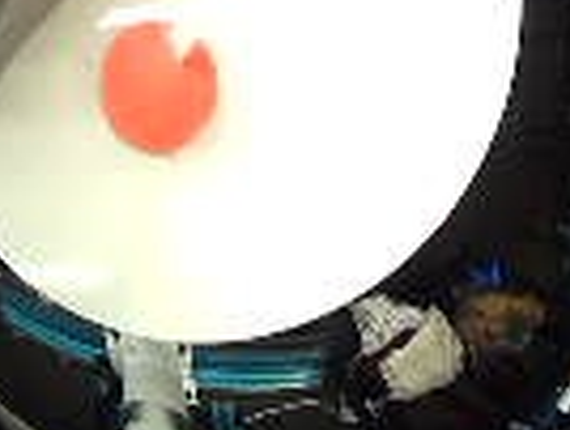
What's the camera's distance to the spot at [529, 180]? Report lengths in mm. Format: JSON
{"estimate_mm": 1513}
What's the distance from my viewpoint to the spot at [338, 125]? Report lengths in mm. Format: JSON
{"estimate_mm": 405}
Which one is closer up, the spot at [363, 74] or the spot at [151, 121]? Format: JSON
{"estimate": "spot at [151, 121]"}
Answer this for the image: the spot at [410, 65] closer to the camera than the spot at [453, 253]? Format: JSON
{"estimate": true}
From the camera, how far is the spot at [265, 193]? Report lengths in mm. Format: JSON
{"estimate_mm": 425}
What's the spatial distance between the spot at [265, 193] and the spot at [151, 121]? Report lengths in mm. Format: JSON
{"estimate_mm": 177}
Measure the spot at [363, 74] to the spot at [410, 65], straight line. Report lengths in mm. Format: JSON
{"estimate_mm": 74}
